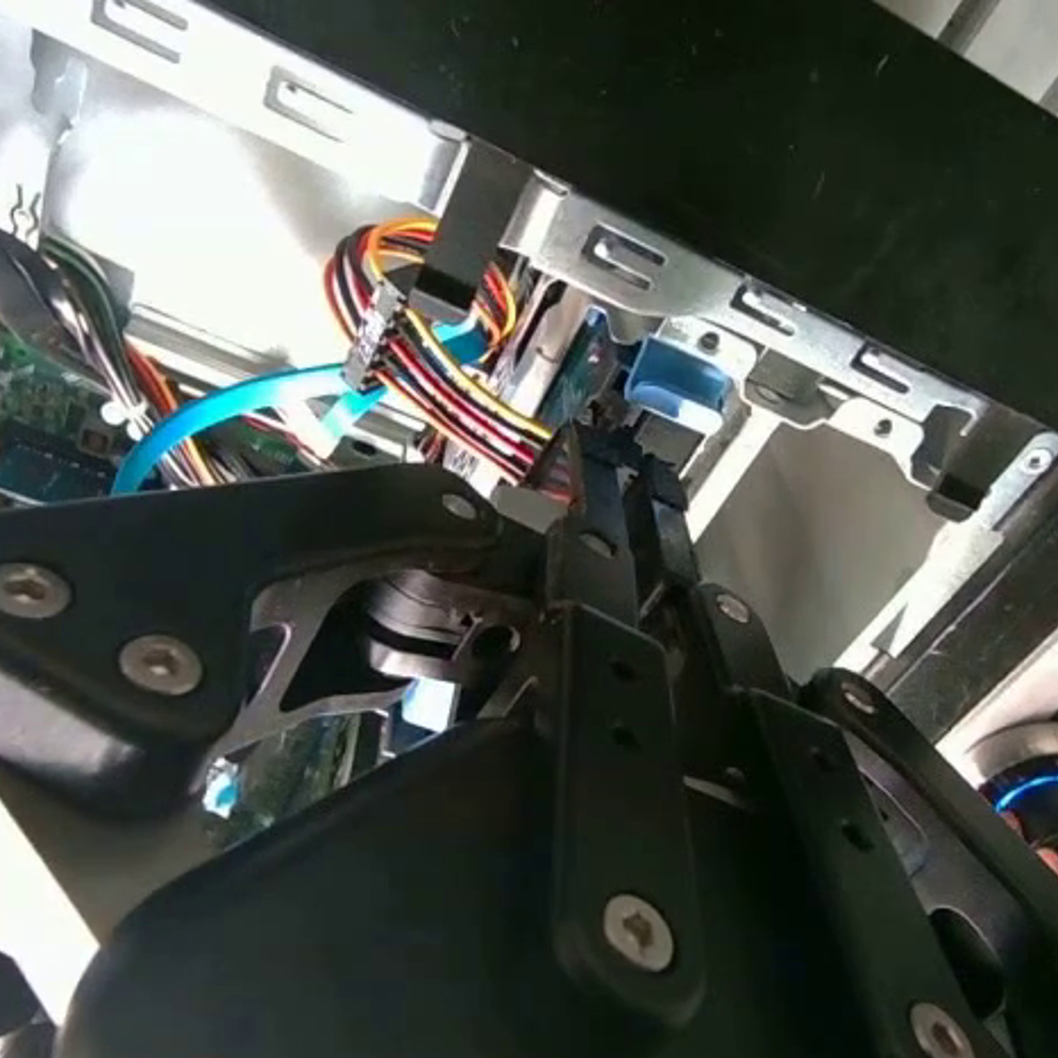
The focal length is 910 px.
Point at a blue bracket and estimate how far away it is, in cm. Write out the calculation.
Position in the image: (670, 375)
Opposite edges: (630, 366), (725, 403)
Size in pixels = √((725 − 630)² + (403 − 366)²) = 102 px
Actual size ≈ 1.7 cm
Distance from the camera = focal length × actual size ÷ size in pixels = 910 × 1.7 ÷ 102 = 15.2 cm
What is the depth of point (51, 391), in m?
0.305
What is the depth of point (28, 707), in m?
0.065
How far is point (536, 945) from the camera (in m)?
0.066
